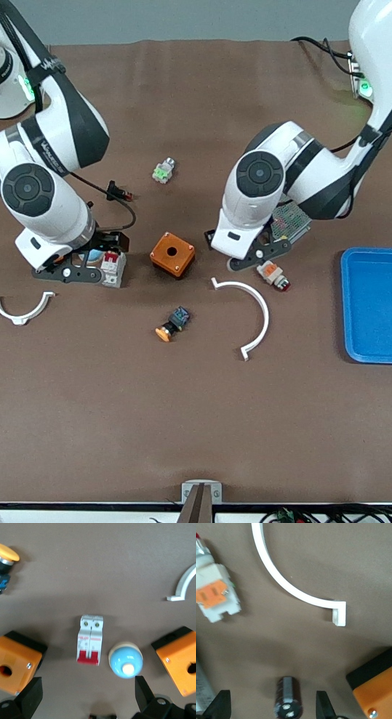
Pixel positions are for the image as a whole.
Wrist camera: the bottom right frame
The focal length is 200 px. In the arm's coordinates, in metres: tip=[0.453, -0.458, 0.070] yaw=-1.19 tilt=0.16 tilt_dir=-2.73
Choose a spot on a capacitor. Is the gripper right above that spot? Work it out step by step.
Capacitor: pixel (289, 698)
Going straight down, the gripper lands at: (276, 666)
Gap right in the image ≈ 0.014 m
Gap up in the image ≈ -0.013 m
Image right, in the arm's axes = (cos(yaw), sin(yaw)) = (cos(-1.19), sin(-1.19)) = (0.372, -0.928)
Image up, in the arm's axes = (-sin(yaw), cos(yaw)) = (0.928, 0.372)
Move = gap right · image right + gap up · image up = 0.014 · (0.372, -0.928) + (-0.013) · (0.928, 0.372) = (-0.007, -0.018) m
Goal = tip + move = (0.453, -0.458) + (-0.007, -0.018) = (0.446, -0.476) m
Distance to move = √((-0.007)² + (-0.018)²) = 0.019 m
Lined up (within 0.02 m)? 0.019 < 0.02, so yes
